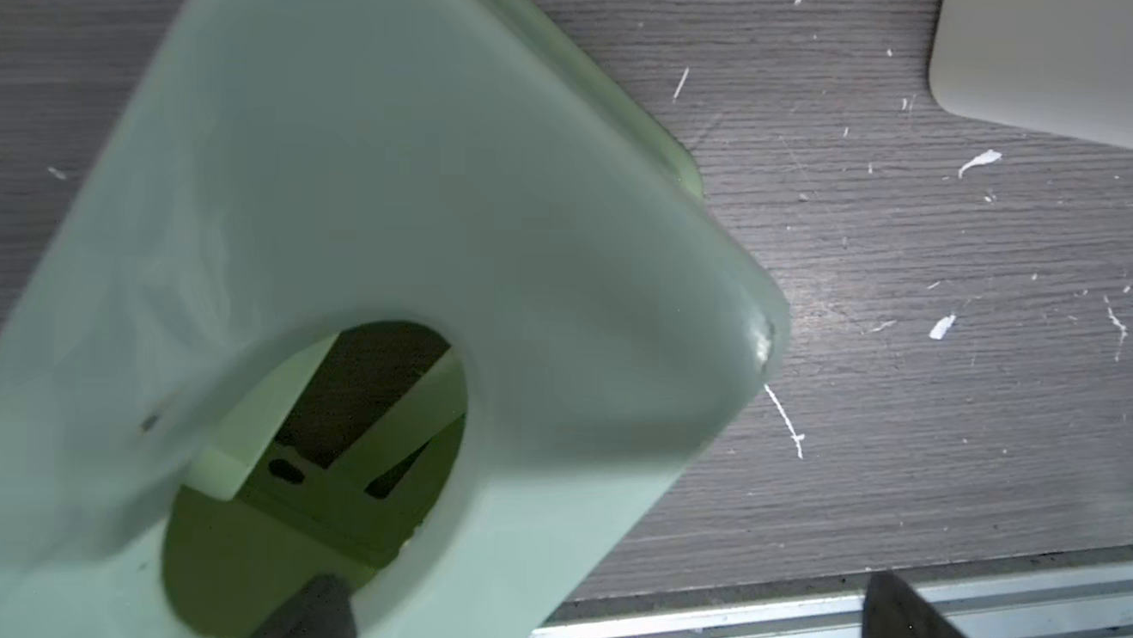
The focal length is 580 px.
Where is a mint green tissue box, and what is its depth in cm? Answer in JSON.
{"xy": [375, 191], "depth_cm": 8.5}
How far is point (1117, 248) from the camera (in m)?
0.221
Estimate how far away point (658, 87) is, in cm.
18.0
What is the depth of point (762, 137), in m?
0.190
